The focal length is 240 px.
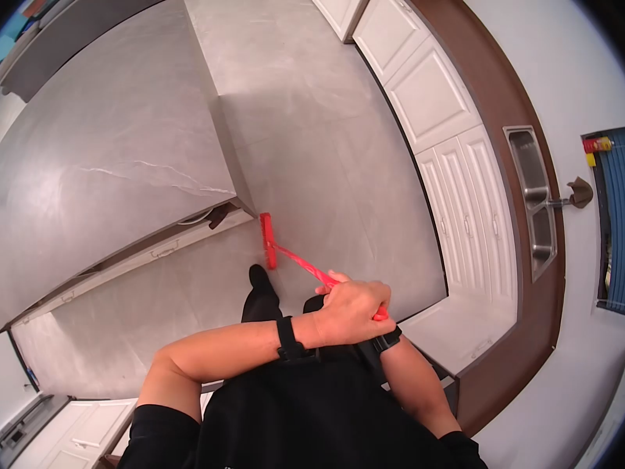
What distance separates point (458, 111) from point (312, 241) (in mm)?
1110

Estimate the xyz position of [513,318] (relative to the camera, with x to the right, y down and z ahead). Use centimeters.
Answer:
(109.3, 42.2, 89.5)

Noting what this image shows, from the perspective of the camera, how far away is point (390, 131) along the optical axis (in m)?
1.53

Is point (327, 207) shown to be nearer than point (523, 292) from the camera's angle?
No

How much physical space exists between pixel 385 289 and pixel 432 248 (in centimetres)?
144.3

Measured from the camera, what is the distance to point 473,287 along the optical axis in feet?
4.01

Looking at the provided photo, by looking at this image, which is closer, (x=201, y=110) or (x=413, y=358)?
(x=413, y=358)

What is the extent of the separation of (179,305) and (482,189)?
1829mm

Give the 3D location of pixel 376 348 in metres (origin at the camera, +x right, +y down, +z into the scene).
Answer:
(0.129, 0.221, 0.422)

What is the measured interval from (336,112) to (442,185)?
0.83 metres

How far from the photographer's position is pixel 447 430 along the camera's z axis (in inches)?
9.10

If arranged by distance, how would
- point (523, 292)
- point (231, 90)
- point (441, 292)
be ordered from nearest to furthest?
point (523, 292), point (231, 90), point (441, 292)

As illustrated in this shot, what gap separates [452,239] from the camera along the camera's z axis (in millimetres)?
1348

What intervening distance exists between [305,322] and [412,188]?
1.51 metres

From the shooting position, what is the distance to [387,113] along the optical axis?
1524mm

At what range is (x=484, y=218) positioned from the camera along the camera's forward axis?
1035 mm

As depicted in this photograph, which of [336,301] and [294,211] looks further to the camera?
[294,211]

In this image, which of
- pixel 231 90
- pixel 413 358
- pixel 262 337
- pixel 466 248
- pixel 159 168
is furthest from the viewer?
pixel 231 90

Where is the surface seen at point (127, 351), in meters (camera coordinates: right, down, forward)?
(-1.302, 0.817, 1.177)

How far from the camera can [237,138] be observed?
137.2cm

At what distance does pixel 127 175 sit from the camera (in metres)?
0.45

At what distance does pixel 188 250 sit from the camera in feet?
4.35

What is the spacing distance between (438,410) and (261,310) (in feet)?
2.53
